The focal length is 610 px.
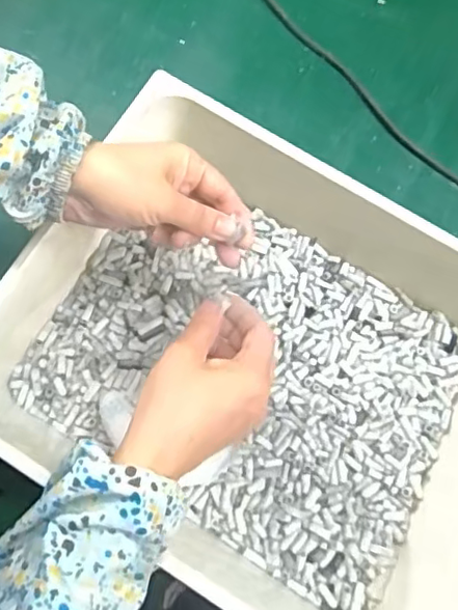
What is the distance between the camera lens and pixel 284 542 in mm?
487

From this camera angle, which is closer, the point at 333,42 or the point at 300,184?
the point at 300,184

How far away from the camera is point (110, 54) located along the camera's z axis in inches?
21.91

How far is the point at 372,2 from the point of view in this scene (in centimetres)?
59.2

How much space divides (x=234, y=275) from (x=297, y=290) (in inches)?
2.14

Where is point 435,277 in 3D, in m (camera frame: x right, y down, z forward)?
(0.158, -0.025, 0.490)

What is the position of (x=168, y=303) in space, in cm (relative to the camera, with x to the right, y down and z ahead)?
(-5.0, -0.4, 49.8)

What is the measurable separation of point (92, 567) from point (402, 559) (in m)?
0.26

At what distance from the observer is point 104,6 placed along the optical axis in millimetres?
562

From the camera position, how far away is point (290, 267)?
1.698ft

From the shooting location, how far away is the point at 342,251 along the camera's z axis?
0.52m

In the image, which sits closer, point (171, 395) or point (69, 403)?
point (171, 395)

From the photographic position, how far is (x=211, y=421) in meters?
0.35

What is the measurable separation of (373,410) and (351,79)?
0.31 metres

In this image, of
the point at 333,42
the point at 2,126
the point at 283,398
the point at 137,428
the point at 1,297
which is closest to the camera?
the point at 2,126

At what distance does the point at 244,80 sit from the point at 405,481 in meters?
0.37

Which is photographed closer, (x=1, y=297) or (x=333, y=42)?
(x=1, y=297)

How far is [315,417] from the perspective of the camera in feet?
1.66

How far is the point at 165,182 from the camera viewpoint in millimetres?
346

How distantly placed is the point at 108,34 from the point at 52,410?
0.36m

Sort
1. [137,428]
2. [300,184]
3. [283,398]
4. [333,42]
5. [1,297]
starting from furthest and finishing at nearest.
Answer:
1. [333,42]
2. [283,398]
3. [300,184]
4. [1,297]
5. [137,428]

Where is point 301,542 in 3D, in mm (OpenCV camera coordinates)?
(49, 165, 485)

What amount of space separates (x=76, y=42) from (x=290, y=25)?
21.5cm
